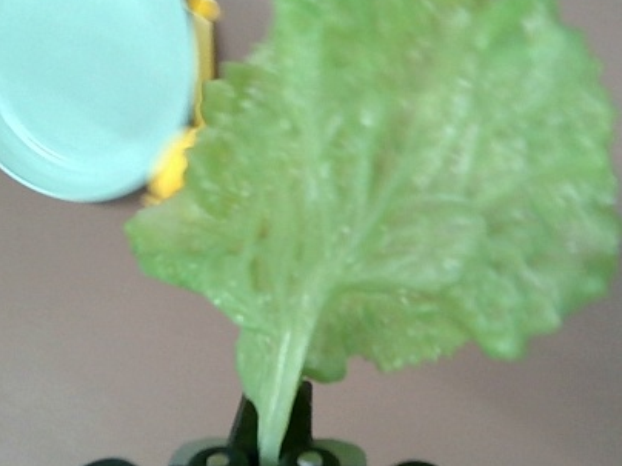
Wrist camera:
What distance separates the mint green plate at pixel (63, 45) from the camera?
0.419 m

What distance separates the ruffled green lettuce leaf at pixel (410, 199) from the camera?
0.140 m

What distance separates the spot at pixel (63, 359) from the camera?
0.507 m

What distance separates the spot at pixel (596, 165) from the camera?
0.146 m

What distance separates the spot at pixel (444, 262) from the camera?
0.144 m

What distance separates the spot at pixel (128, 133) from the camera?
0.424 m

